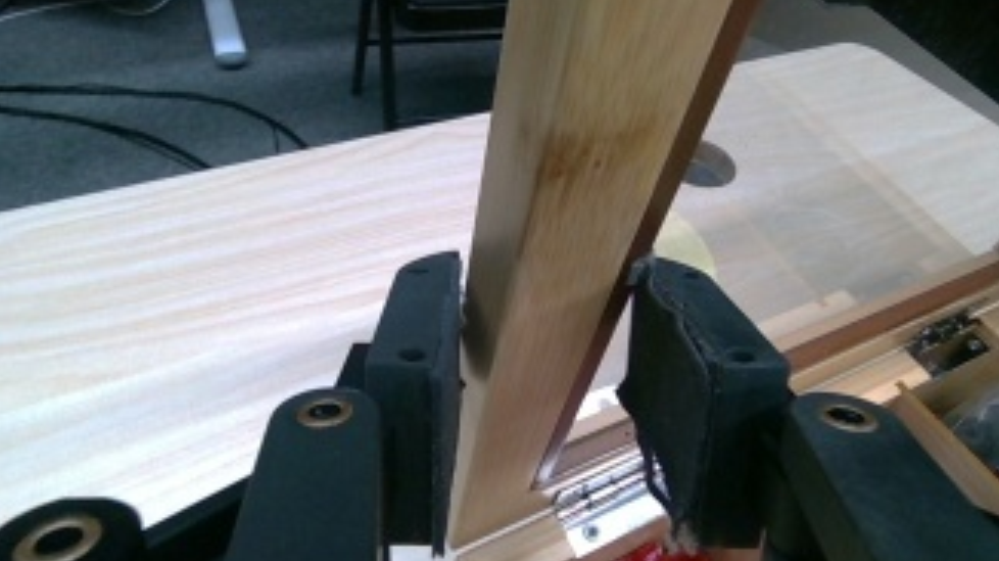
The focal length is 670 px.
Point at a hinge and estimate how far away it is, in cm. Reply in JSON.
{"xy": [945, 344], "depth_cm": 22.4}
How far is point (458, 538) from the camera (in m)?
0.160
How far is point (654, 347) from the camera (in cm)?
9.1
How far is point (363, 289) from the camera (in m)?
0.307
